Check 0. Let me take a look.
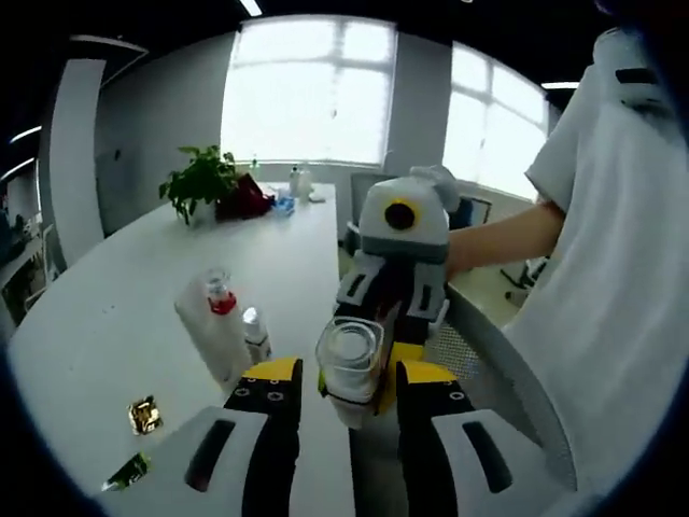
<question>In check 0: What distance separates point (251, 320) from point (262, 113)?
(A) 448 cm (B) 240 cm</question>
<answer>B</answer>
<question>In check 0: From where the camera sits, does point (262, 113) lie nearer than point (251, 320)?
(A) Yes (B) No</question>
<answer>B</answer>
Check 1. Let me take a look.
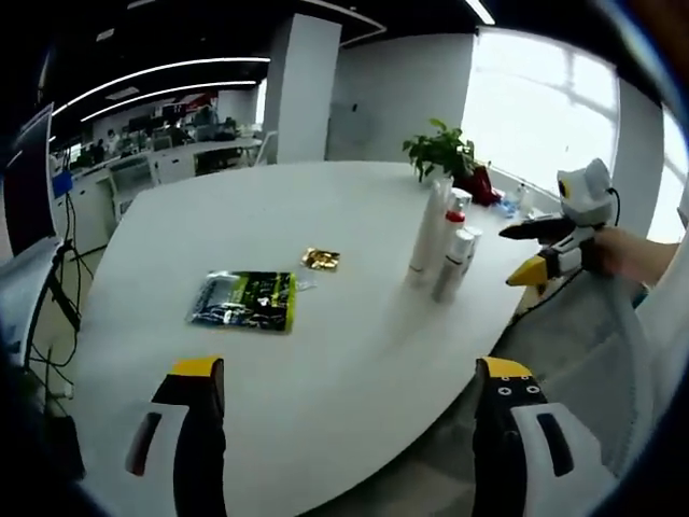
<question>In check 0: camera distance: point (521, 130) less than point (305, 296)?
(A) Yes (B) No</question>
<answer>B</answer>
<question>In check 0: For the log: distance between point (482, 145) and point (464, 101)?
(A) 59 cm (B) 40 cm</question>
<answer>A</answer>
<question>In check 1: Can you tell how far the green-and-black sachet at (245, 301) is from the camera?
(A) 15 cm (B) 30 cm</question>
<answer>B</answer>
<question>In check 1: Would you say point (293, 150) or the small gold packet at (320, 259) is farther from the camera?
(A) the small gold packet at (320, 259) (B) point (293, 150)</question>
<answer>B</answer>
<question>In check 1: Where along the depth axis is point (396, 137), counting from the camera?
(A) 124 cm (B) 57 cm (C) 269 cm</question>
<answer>C</answer>
